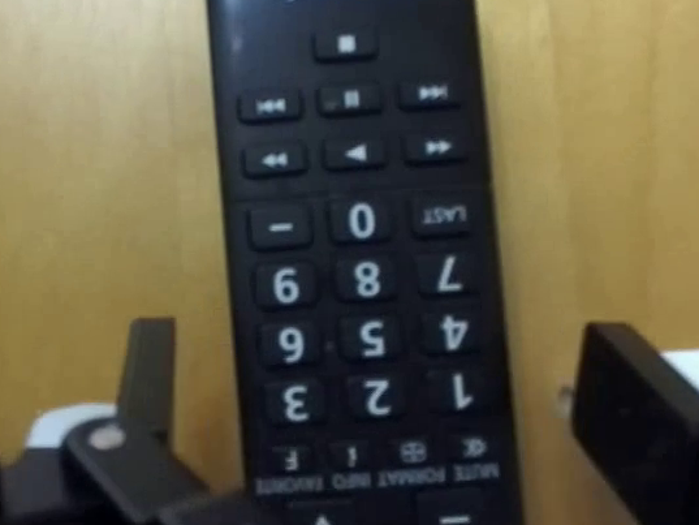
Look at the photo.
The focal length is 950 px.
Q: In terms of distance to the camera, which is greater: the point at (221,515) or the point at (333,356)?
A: the point at (333,356)
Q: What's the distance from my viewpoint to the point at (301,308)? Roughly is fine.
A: approximately 172 mm
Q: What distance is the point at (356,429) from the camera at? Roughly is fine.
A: approximately 172 mm
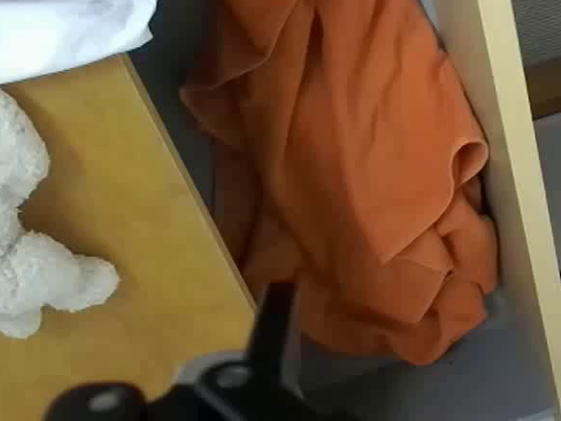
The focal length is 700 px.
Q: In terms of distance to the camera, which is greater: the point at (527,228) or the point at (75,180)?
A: the point at (527,228)
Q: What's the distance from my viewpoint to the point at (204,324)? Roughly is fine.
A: approximately 588 mm
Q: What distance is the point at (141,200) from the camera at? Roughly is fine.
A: approximately 526 mm
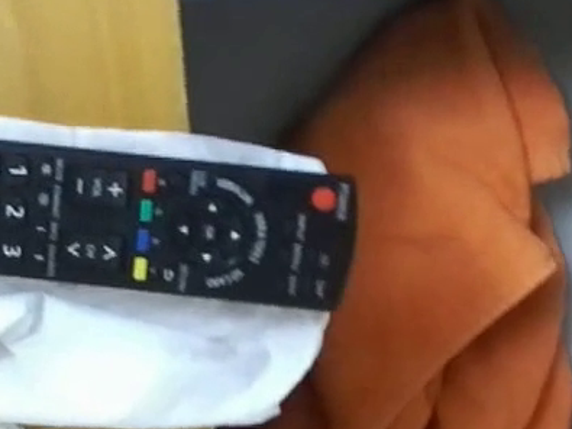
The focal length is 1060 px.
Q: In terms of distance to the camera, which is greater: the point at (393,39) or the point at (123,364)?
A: the point at (393,39)
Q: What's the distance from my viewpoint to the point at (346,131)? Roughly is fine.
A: approximately 618 mm
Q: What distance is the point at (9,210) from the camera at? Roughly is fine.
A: approximately 372 mm
